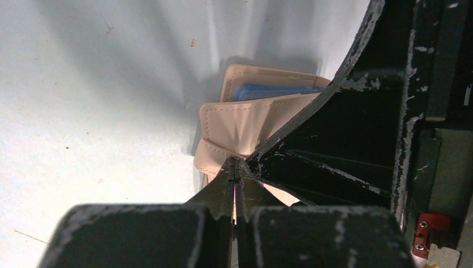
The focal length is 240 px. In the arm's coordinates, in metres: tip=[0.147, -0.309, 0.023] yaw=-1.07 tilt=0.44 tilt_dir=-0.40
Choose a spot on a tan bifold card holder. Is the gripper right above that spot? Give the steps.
Tan bifold card holder: pixel (239, 123)
Going straight down, the gripper lands at: (227, 150)
Error right in the image: about 0.003 m
Error up in the image: about 0.029 m
Image right, in the arm's axes = (cos(yaw), sin(yaw)) = (cos(-1.07), sin(-1.07)) = (0.480, -0.877)
Image up, in the arm's axes = (-sin(yaw), cos(yaw)) = (0.877, 0.480)
Move = error right * image right + error up * image up = 0.003 * (0.480, -0.877) + 0.029 * (0.877, 0.480) = (0.027, 0.011) m
Goal = tip + move = (0.147, -0.309) + (0.027, 0.011) = (0.174, -0.298) m
Length of the move = sqrt(0.027^2 + 0.011^2) = 0.029 m
Lined up (within 0.02 m)? 0.029 >= 0.02, so no
